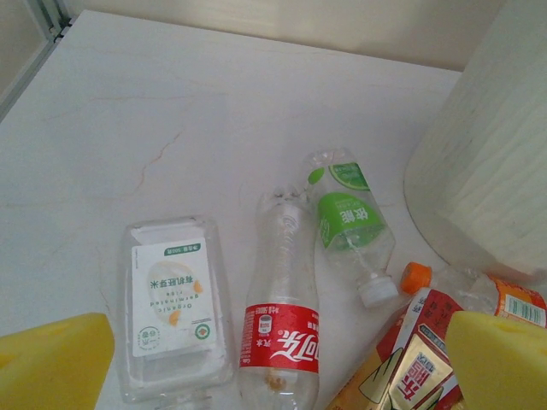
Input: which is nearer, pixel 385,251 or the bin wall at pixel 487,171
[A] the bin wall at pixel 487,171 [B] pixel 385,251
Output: [A] the bin wall at pixel 487,171
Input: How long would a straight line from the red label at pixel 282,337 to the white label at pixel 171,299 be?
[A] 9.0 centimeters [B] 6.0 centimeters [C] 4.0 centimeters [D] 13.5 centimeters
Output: [A] 9.0 centimeters
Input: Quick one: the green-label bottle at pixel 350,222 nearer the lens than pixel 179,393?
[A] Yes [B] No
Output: [B] No
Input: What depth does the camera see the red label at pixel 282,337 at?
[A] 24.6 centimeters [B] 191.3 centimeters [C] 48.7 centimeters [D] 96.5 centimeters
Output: [A] 24.6 centimeters
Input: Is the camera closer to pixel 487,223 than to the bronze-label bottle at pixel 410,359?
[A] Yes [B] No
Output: [B] No
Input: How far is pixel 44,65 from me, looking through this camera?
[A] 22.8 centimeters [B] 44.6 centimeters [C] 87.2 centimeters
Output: [B] 44.6 centimeters
